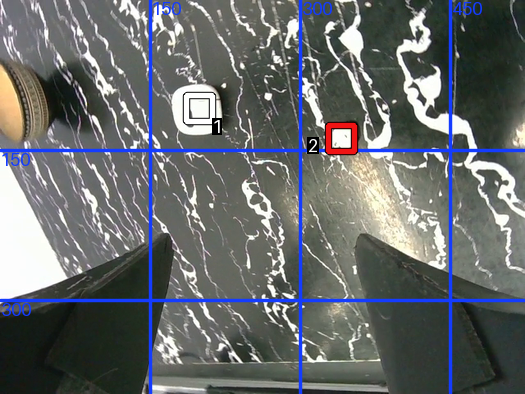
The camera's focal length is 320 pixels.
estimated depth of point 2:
9 inches
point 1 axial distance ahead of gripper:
7 inches
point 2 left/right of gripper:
right
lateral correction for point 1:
left by 2 inches
